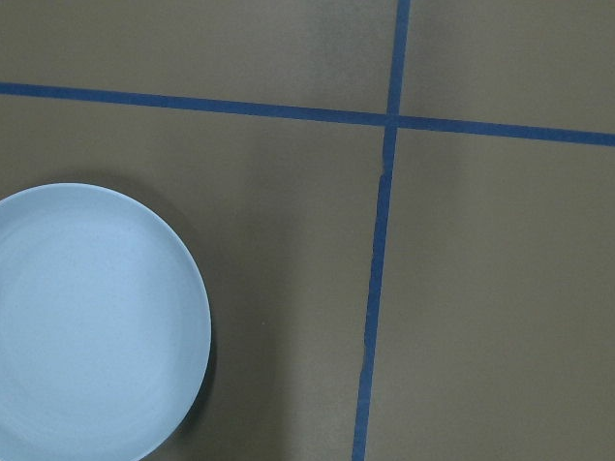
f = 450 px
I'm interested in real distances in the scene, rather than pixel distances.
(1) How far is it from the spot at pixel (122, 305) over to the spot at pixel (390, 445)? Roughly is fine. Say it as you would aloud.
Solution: two hundred forty-seven millimetres
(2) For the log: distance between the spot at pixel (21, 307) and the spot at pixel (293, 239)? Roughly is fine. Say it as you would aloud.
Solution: two hundred thirty-four millimetres
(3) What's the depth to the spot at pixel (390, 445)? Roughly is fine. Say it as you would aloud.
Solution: three hundred fifty-nine millimetres
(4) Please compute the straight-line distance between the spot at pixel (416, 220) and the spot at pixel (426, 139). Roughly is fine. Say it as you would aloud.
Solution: sixty-six millimetres
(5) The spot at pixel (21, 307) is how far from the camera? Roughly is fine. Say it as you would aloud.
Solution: three hundred seventy-three millimetres
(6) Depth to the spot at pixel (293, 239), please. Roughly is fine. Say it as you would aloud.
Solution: three hundred sixty-eight millimetres
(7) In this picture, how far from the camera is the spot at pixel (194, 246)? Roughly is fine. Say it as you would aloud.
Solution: three hundred seventy-three millimetres
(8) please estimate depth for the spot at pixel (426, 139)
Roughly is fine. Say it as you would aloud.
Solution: three hundred sixty-four millimetres
